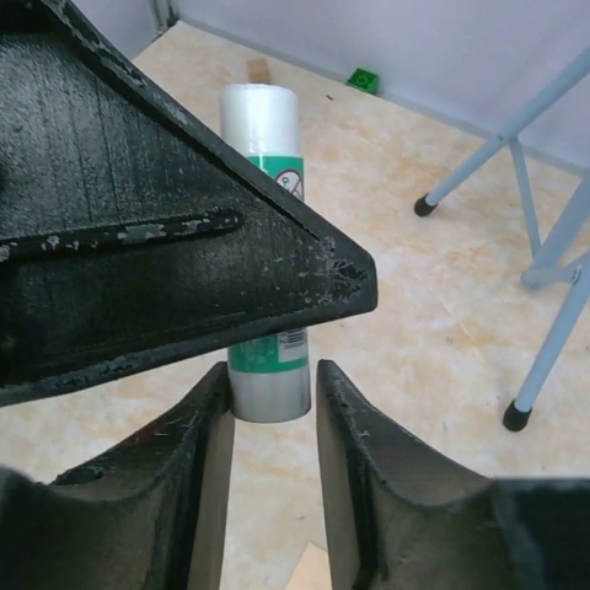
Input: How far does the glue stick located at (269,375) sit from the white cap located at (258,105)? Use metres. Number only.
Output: 0.058
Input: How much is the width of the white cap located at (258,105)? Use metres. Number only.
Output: 0.016
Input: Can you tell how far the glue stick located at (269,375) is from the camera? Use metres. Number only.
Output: 0.119
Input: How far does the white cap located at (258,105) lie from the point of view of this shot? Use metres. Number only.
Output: 0.111
